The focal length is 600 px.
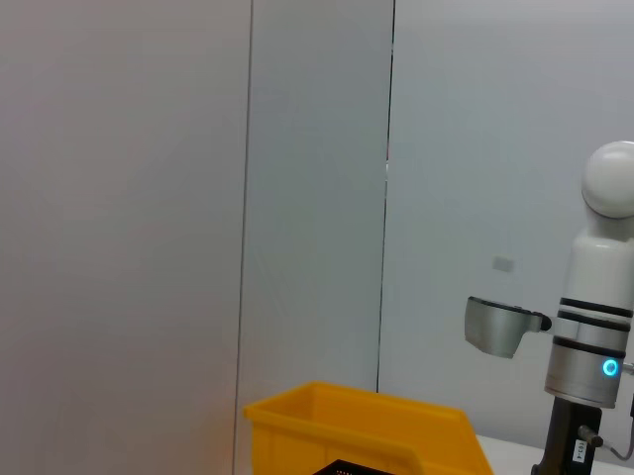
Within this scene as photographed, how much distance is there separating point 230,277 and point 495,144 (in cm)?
53.3

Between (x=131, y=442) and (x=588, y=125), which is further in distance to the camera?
(x=588, y=125)

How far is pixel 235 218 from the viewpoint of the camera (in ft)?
2.176

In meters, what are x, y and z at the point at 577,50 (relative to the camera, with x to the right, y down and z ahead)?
(0.402, -0.286, 0.920)

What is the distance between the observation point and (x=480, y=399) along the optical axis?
0.979 m

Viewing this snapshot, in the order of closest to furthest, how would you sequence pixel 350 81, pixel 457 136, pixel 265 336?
pixel 265 336 < pixel 350 81 < pixel 457 136

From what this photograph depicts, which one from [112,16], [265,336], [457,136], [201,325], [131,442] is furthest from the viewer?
[457,136]

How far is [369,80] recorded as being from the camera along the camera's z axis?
3.165ft

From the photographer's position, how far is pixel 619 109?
89.2 cm

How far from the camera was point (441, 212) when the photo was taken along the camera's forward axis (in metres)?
1.014

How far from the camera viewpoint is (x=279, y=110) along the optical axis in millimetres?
735

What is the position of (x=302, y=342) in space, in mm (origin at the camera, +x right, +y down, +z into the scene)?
(-11, 139, 814)

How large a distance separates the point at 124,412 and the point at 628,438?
2.384 feet

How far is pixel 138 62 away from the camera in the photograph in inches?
20.81

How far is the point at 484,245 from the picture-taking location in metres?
0.980

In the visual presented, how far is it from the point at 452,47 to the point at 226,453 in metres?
0.729

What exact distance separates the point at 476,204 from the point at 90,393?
2.244 ft

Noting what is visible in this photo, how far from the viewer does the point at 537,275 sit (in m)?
0.942

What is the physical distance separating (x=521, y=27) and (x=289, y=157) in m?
0.471

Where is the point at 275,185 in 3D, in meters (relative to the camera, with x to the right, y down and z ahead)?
(-0.042, -0.067, 0.734)

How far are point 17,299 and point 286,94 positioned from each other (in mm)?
416

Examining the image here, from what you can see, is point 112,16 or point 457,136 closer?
point 112,16

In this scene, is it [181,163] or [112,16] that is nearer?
[112,16]
